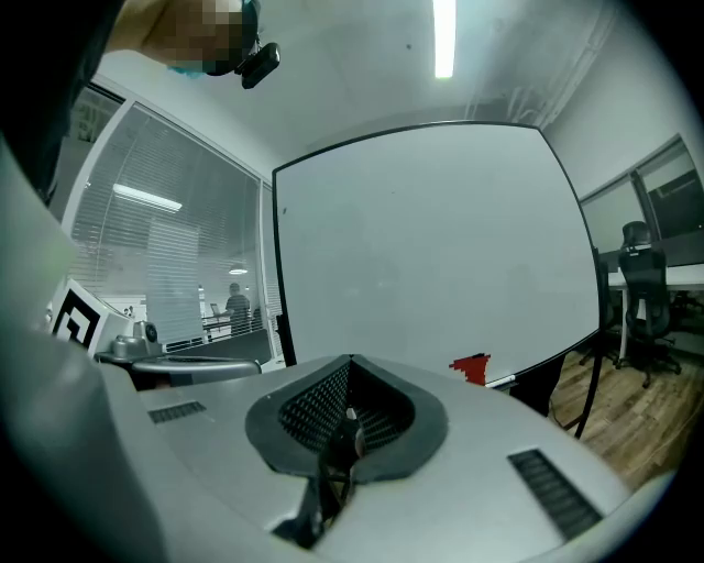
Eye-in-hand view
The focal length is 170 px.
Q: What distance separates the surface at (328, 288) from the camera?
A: Approx. 464mm.
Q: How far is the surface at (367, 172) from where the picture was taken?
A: Approx. 458mm.
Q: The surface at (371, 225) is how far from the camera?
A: Approx. 446mm.
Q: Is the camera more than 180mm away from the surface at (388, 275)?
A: Yes.
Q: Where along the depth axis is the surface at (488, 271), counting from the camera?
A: Approx. 367mm.
